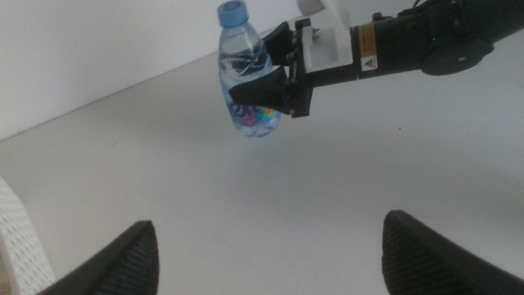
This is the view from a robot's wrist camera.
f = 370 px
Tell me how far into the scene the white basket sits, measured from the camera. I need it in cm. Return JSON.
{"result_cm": 36.5}

